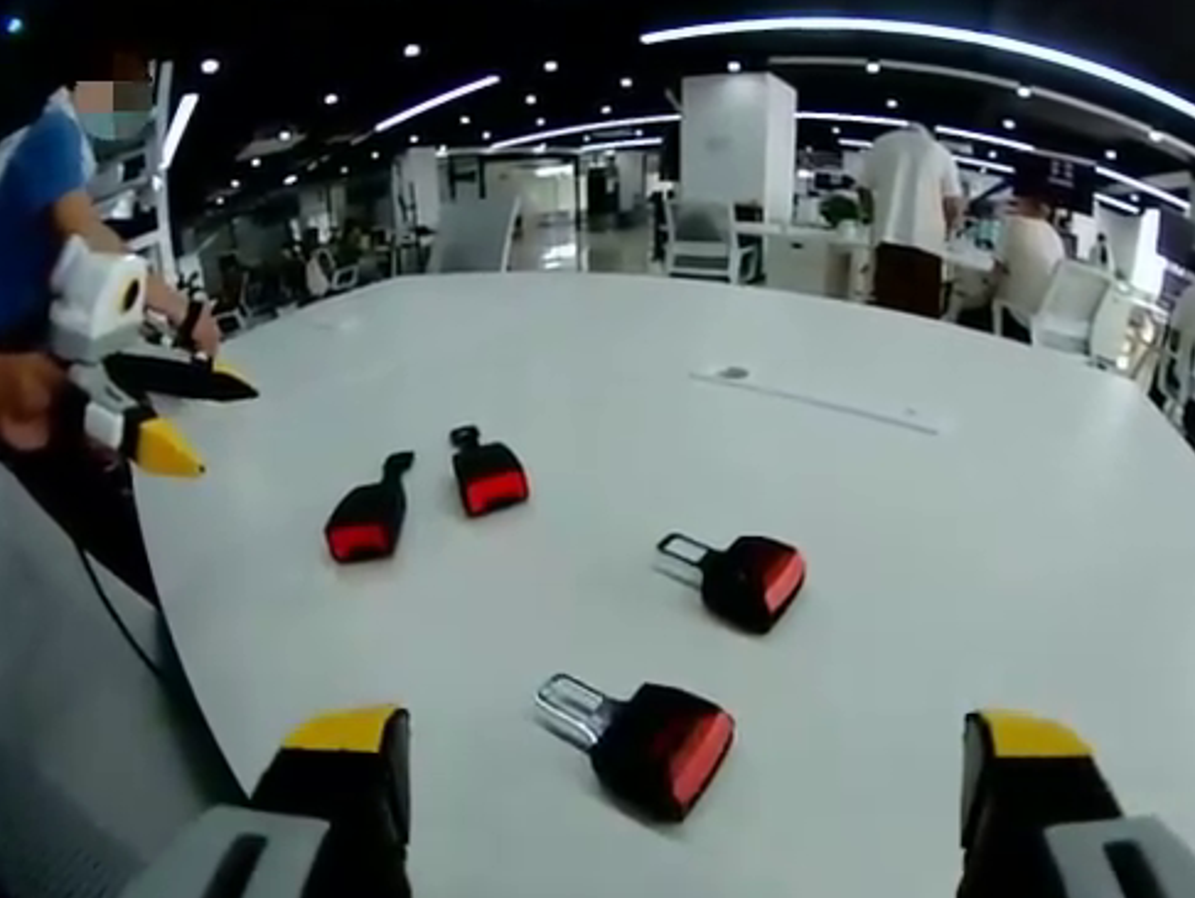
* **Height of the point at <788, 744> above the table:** 0 mm.
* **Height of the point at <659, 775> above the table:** 25 mm.
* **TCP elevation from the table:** 92 mm.
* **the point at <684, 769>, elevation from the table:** 25 mm.
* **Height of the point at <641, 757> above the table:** 26 mm.
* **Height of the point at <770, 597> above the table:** 23 mm.
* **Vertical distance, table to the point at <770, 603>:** 21 mm.
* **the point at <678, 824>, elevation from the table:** 0 mm.
